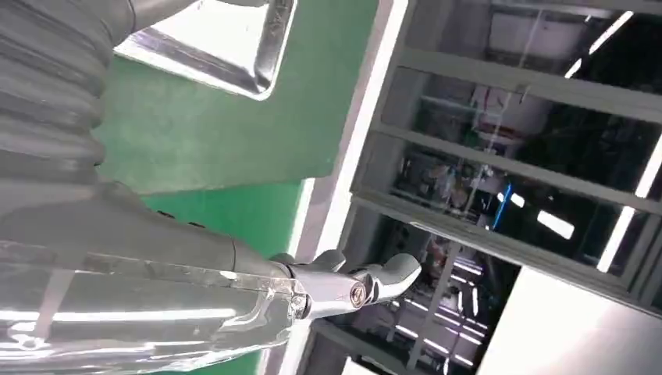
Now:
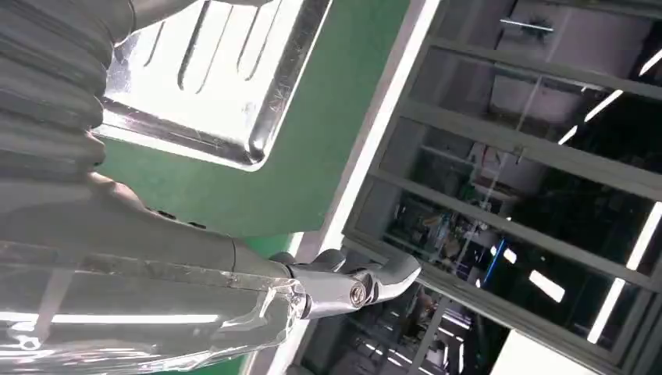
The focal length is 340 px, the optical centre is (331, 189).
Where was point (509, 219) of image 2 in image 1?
[515, 160]
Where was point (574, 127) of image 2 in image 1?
[579, 60]
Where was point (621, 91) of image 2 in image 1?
[629, 14]
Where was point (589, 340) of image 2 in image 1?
[599, 268]
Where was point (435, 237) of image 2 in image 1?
[442, 189]
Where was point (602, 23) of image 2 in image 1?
out of view
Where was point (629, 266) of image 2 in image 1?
[638, 194]
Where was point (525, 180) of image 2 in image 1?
[530, 121]
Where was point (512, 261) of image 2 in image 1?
[520, 205]
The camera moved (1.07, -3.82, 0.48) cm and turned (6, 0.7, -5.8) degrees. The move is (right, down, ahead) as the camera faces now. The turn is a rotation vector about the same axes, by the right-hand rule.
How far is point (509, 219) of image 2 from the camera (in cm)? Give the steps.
Same point in image 1: (515, 160)
Lens distortion: small
Corrected for the turn = (515, 160) rotated by (-6, -0.7, 5.8) degrees = (510, 214)
Shift in y = 214 - 219 = -5 px, too small to triangulate
Estimated depth ≈ 277.0 cm
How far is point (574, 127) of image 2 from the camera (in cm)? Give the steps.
Same point in image 1: (579, 60)
Lens distortion: small
Corrected for the turn = (579, 60) rotated by (-6, -0.7, 5.8) degrees = (575, 124)
Shift in y = 124 - 127 = -3 px, too small to triangulate
Estimated depth ≈ 274.3 cm
